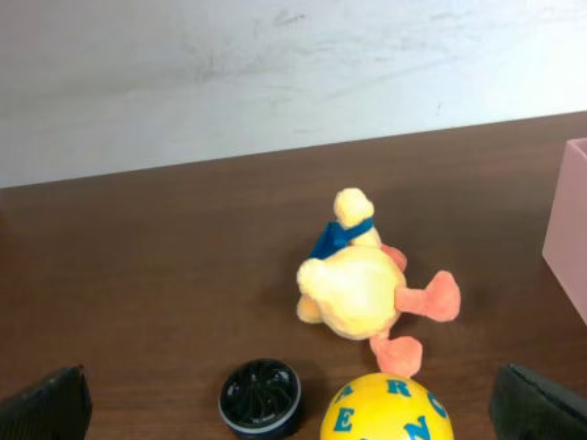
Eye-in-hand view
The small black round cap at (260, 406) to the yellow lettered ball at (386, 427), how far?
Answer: 0.083m.
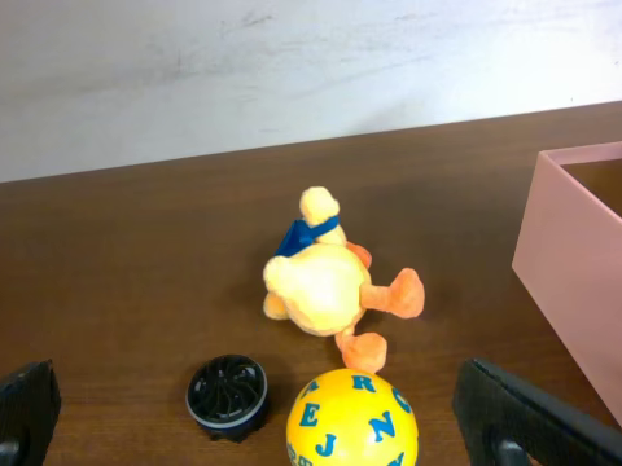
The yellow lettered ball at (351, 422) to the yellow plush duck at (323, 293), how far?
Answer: 0.095m.
